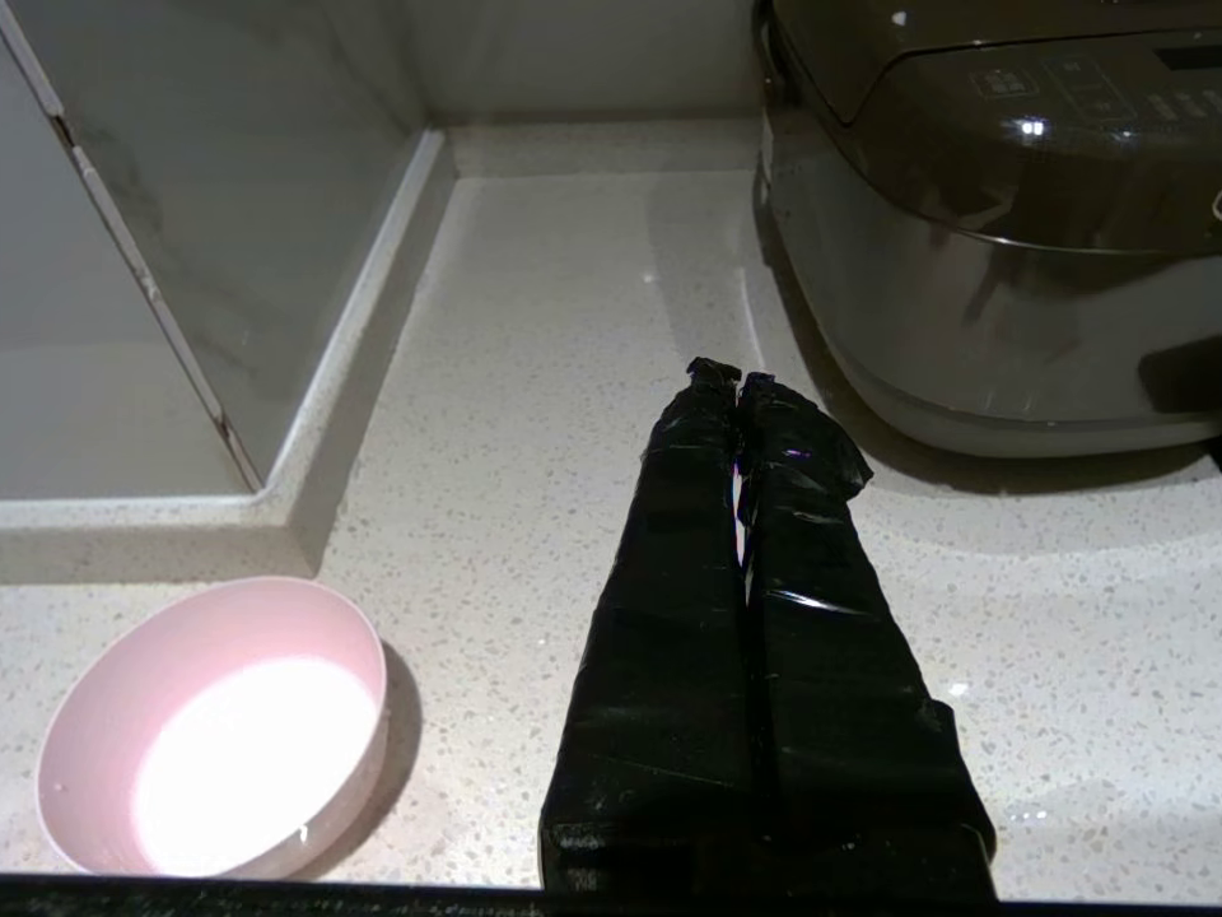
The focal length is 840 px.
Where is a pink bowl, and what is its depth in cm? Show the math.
Pixel: (217, 731)
Endpoints: (51, 721), (387, 732)
Size in pixels = sqrt((387 - 51)^2 + (732 - 721)^2) = 336 px
Physical size ≈ 11.7 cm
Depth = focal length * physical size / size in pixels = 840 * 11.7 / 336 = 29.2 cm
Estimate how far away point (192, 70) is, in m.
0.30
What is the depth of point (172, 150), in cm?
28.5
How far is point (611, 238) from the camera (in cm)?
56.6
